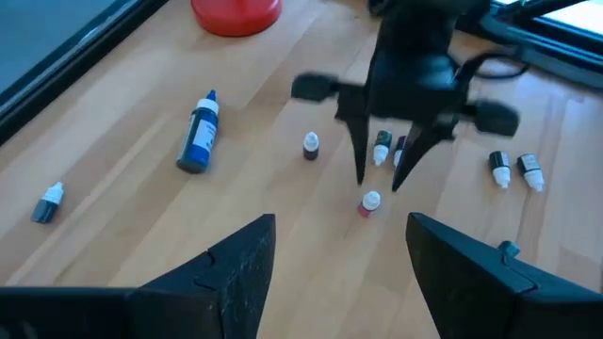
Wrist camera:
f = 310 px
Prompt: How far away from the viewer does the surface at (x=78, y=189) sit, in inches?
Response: 14.4

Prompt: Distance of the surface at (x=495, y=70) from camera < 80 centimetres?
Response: yep

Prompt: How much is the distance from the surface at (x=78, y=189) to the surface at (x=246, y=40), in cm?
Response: 31.6

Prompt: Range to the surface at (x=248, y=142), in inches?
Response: 15.8

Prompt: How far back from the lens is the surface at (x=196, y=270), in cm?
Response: 6.4

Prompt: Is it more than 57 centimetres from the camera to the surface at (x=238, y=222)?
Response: nope

